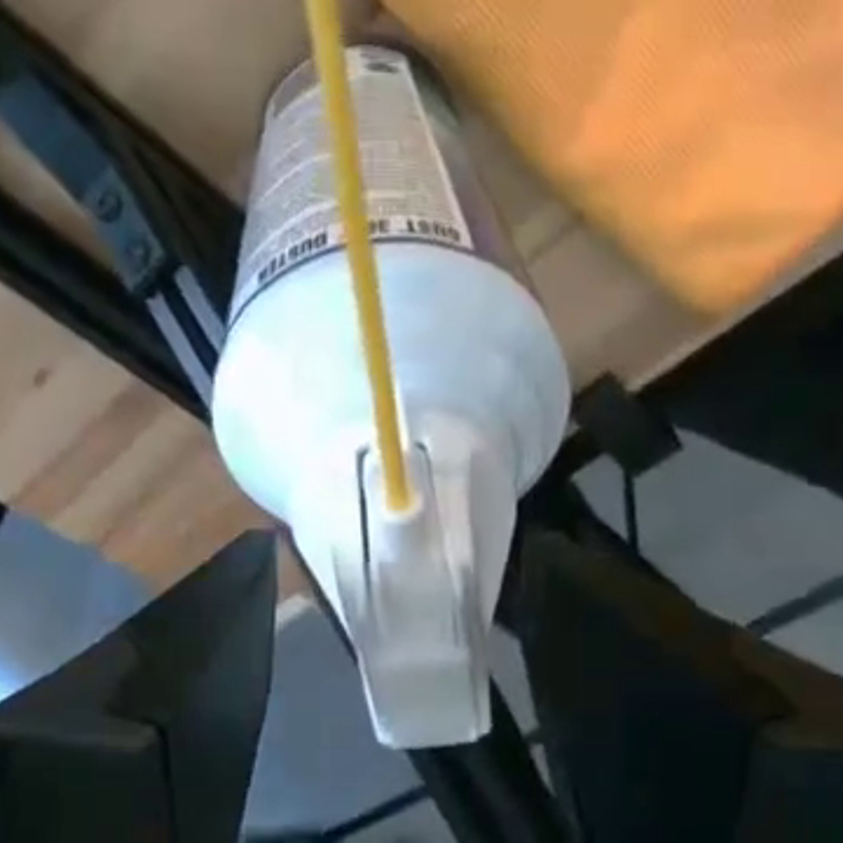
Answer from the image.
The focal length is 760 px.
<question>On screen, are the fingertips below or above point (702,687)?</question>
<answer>Above</answer>
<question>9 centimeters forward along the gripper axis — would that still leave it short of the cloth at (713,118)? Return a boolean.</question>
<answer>True</answer>
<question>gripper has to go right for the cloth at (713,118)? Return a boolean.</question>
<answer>True</answer>
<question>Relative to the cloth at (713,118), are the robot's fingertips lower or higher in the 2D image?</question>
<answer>Lower</answer>
